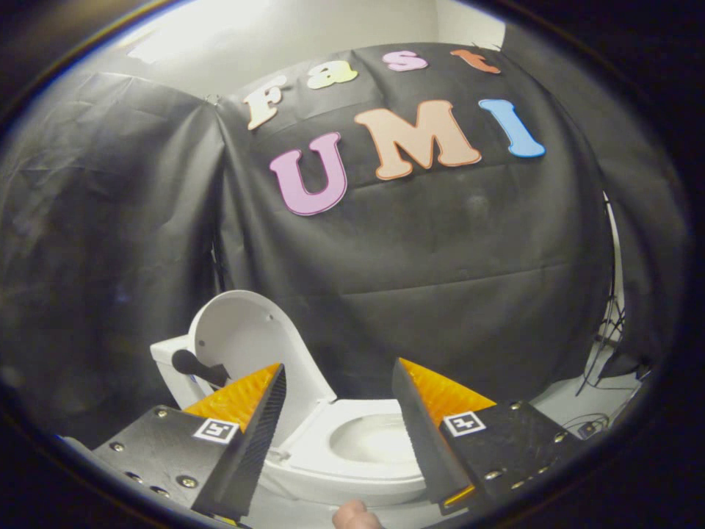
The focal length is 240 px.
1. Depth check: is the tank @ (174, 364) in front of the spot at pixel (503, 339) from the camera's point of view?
yes
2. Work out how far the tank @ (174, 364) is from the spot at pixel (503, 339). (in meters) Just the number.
0.832
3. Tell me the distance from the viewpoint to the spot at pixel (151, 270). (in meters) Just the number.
0.574
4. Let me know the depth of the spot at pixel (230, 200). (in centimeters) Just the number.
92.1
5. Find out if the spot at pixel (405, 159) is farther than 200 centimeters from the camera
no
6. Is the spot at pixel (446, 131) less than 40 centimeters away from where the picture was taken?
no
